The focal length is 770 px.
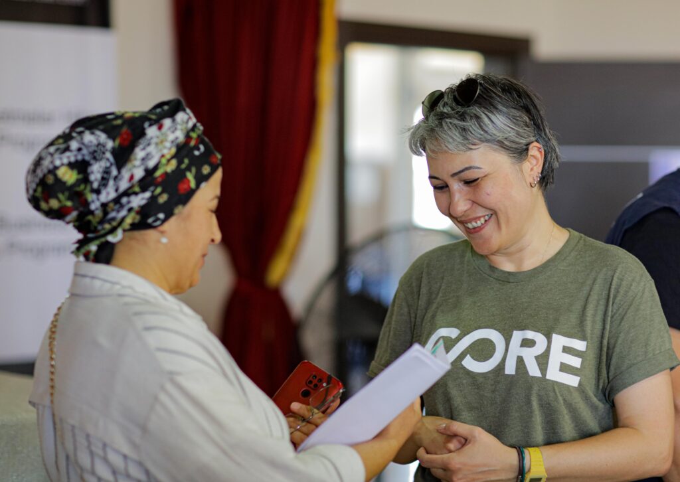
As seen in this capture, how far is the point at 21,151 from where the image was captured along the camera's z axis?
308cm

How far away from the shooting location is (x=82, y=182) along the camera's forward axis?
993mm

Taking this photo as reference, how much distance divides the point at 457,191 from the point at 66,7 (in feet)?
7.66

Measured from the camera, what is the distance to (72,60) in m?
3.14

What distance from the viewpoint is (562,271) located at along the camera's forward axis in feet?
4.74

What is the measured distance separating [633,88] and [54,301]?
318cm

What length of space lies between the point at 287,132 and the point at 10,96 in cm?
122

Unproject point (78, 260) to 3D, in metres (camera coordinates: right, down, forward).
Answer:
(-0.39, 0.03, 1.14)

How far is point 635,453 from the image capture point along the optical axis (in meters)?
1.30

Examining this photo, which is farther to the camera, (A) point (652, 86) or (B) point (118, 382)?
(A) point (652, 86)

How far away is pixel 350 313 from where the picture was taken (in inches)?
144

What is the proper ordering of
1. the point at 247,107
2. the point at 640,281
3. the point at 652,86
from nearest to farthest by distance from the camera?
the point at 640,281 → the point at 247,107 → the point at 652,86

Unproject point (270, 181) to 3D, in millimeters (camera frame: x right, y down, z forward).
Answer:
(-328, -281, 3639)

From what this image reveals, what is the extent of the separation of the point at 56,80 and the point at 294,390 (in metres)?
2.22

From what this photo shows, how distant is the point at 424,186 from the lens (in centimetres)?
715

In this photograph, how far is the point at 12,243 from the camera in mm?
3082

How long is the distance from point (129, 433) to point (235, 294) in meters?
2.64

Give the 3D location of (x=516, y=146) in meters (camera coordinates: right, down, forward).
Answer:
(0.33, -0.18, 1.43)

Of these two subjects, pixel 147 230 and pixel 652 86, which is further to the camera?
pixel 652 86

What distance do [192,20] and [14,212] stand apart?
1148 mm

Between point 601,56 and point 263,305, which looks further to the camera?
point 601,56

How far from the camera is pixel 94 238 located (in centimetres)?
105

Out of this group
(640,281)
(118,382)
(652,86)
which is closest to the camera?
(118,382)
